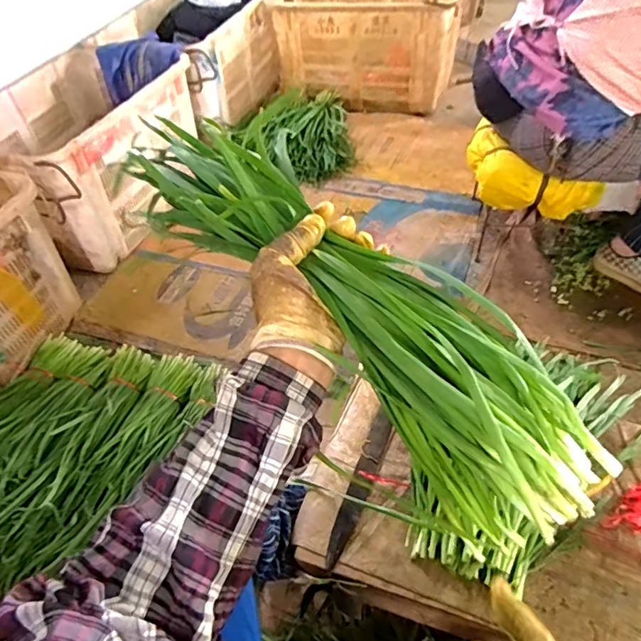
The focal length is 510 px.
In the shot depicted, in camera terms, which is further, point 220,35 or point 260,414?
point 220,35

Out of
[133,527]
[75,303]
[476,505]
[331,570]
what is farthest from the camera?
[75,303]

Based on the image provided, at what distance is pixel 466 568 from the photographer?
1.829 feet

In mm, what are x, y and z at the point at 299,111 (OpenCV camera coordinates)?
(-72, -716, 1930)

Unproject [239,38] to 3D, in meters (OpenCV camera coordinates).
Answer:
(-0.258, -0.888, 1.796)

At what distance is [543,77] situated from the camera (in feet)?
3.35

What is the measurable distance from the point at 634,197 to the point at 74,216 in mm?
1327

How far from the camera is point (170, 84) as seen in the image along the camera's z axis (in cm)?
153.3

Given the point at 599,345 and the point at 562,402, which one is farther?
the point at 599,345

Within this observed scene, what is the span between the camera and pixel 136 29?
6.666 ft

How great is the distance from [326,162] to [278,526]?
1.35 metres

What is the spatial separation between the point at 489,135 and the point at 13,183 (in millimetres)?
1079

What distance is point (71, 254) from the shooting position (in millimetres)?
1394

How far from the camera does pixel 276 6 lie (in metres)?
1.85

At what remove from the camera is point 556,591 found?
0.55 metres

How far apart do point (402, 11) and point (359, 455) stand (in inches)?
59.50

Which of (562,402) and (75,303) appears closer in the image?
(562,402)

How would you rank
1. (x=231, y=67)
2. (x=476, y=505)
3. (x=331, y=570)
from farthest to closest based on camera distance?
(x=231, y=67), (x=331, y=570), (x=476, y=505)

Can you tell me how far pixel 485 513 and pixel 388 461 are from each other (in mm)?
365

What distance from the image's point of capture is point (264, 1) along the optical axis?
190.1cm

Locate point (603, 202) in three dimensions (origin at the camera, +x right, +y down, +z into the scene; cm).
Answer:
(63.5, -25.1, 118.4)

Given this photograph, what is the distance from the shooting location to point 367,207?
1601mm

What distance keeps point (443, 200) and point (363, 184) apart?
26.9cm
